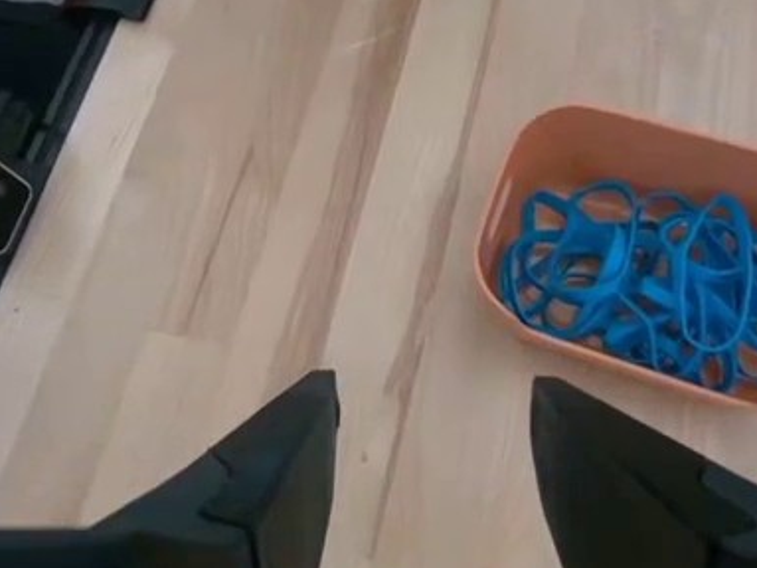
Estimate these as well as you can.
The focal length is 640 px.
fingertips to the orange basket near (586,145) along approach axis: 205 mm
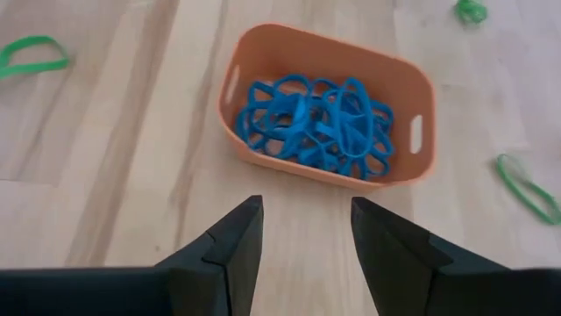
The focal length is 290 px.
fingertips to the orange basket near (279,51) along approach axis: 154 mm
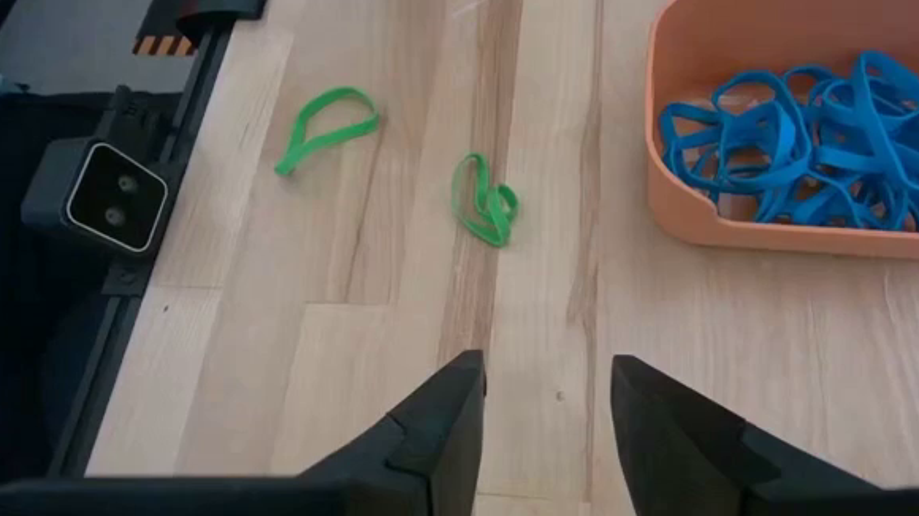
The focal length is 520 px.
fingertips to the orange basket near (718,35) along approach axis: 154 mm
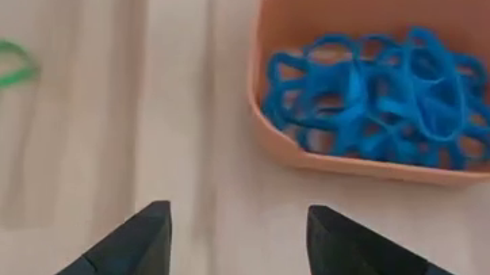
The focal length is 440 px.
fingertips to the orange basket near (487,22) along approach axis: 162 mm
